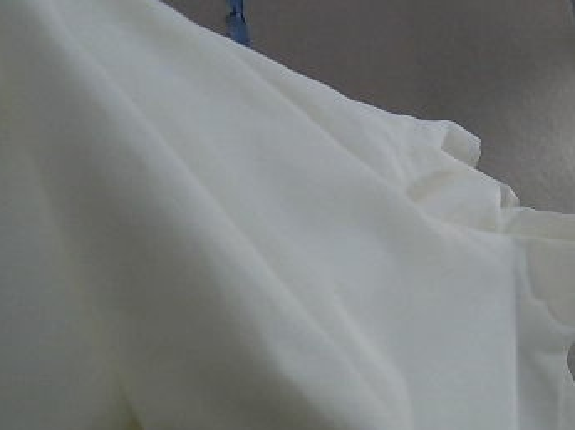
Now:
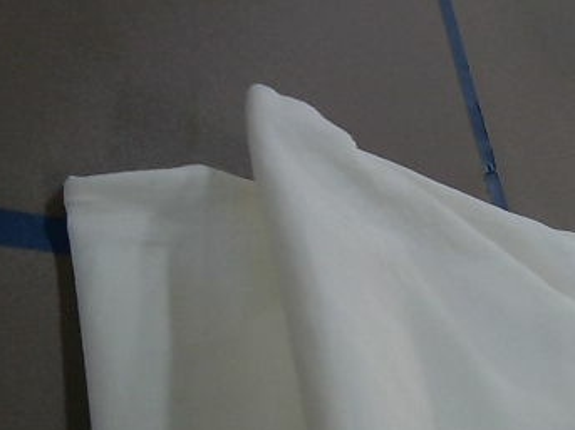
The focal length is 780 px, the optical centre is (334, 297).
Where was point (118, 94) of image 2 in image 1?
out of view
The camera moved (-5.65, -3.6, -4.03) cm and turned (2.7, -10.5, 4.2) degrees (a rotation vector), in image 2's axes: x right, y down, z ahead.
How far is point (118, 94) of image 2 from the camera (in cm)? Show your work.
In image 1: out of view, so can't triangulate
Depth by eye: about 23.0 cm
